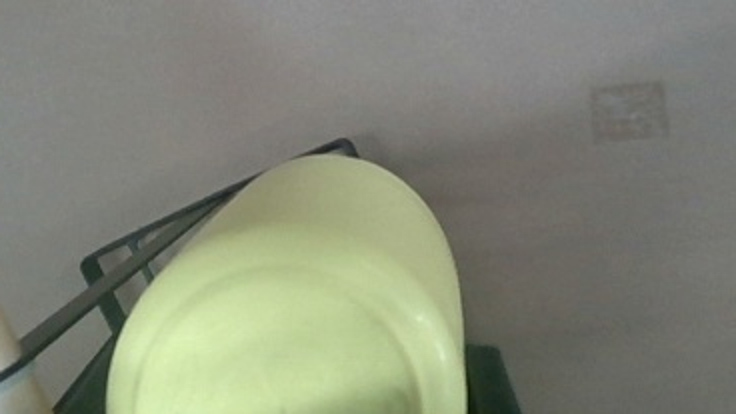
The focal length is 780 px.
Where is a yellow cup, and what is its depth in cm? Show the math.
Position in the image: (287, 385)
Opposite edges: (113, 365), (463, 365)
Span in pixels = 463 - 113 = 350 px
True span ~ 5.6 cm
Depth = focal length * true span / span in pixels = 780 * 5.6 / 350 = 12.5 cm
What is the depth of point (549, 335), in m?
0.327
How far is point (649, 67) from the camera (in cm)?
31.1
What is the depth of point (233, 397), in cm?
12.0
